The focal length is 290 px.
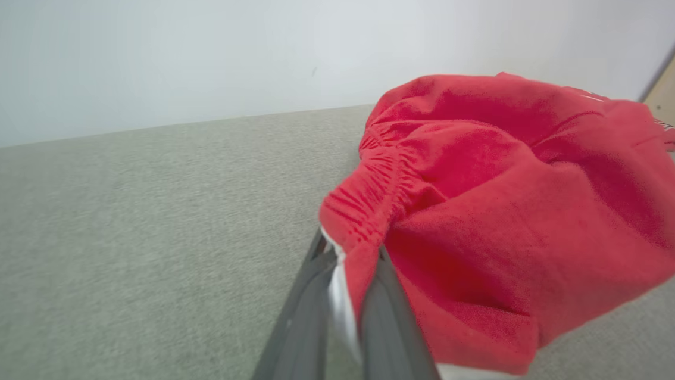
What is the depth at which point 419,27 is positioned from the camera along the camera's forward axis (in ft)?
1.708

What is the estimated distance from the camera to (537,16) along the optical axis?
604 mm

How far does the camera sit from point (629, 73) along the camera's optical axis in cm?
87.4

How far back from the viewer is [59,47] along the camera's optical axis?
341 millimetres

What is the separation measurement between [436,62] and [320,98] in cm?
24.8

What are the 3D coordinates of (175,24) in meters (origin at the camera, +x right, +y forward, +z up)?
(-0.212, 0.380, 0.217)

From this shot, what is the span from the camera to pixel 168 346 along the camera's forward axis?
0.119 m

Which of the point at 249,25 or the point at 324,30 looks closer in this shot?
the point at 249,25

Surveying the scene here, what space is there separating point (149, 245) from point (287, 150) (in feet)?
0.439

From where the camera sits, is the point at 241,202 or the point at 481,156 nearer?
the point at 481,156

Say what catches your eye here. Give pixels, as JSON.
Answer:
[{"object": "gathered red waistband", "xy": [375, 190]}]

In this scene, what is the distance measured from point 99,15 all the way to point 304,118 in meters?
0.282

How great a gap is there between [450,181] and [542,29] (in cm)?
73.0

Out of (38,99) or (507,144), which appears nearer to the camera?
(507,144)

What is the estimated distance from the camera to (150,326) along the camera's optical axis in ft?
0.410

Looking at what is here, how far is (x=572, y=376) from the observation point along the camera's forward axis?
0.426ft

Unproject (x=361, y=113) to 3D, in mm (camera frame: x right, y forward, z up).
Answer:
(30, 357, 94)

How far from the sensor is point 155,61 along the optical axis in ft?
1.284
